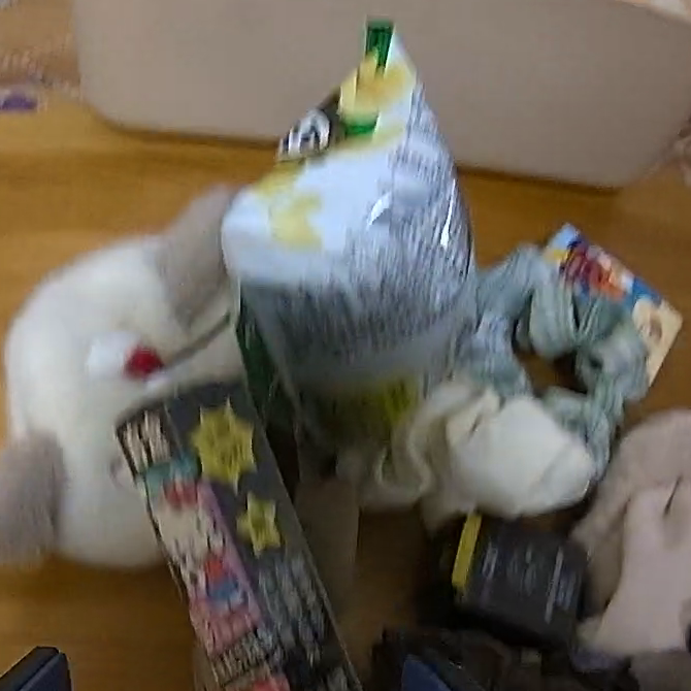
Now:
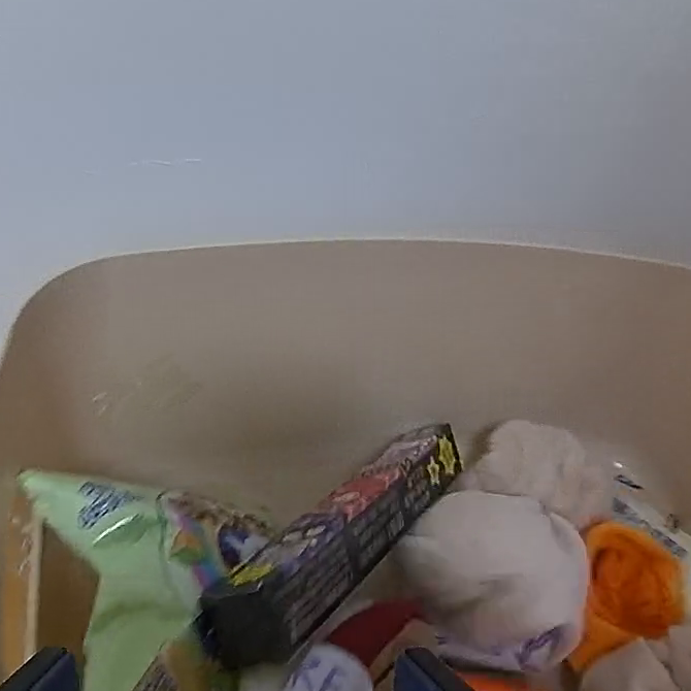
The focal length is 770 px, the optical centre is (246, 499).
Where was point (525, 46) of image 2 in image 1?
out of view
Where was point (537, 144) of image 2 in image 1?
out of view
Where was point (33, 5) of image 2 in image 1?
out of view
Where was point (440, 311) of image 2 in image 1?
out of view
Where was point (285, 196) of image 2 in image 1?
out of view
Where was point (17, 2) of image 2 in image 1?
out of view
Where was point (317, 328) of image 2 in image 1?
out of view
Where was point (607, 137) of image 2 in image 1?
out of view
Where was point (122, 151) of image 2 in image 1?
out of view
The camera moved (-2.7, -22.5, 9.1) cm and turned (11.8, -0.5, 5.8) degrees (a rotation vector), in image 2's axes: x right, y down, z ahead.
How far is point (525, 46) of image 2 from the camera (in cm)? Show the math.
In image 1: out of view, so can't triangulate
Depth by eye: about 24.0 cm
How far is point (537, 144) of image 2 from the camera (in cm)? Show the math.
In image 1: out of view, so can't triangulate
Depth by eye: about 27.6 cm
